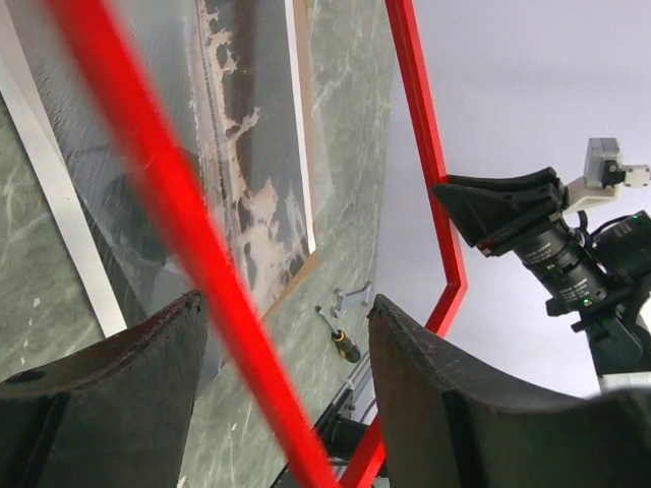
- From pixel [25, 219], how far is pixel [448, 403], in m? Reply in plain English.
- distance from pixel [25, 219] to pixel [448, 403] is roughly 0.216 metres
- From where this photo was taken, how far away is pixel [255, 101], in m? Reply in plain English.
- From where the picture was taken, pixel [255, 101] is about 0.376 metres away.
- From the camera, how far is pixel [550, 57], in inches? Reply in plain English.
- In camera coordinates, pixel [550, 57] has a depth of 29.7 inches.
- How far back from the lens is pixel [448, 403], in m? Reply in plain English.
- From where the picture was taken, pixel [448, 403] is about 0.066 metres away.
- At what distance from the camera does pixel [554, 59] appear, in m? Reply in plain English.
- From where the picture was taken, pixel [554, 59] is about 0.751 metres away.
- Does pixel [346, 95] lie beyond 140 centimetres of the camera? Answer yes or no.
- No
